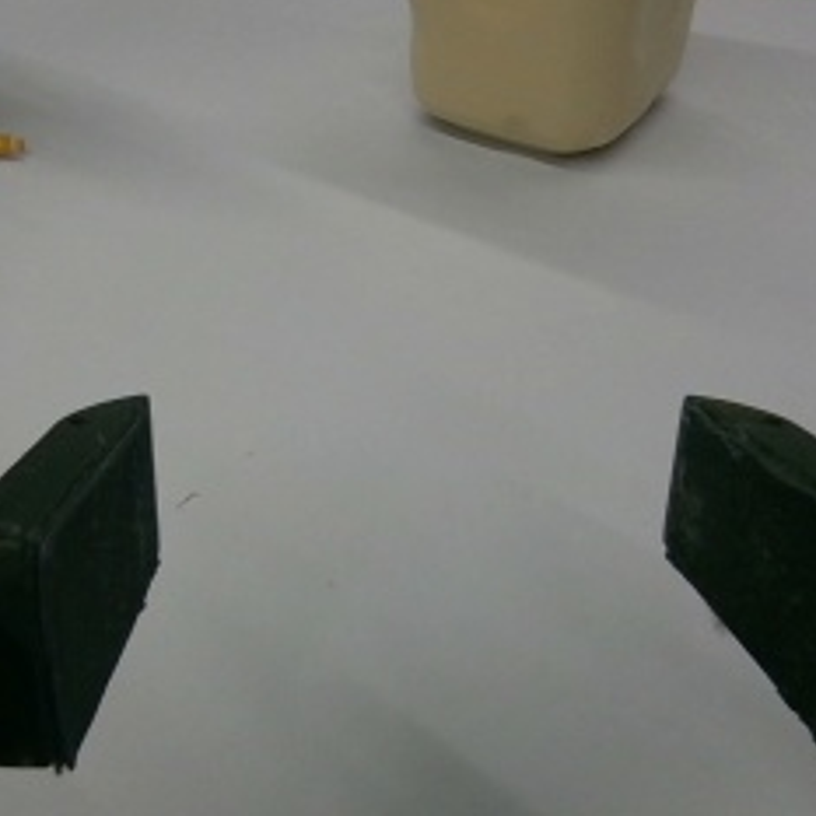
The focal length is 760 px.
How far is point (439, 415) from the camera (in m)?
0.19
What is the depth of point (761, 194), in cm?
24.7
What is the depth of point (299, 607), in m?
0.16
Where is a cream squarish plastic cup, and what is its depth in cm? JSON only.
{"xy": [544, 50], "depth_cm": 23.9}
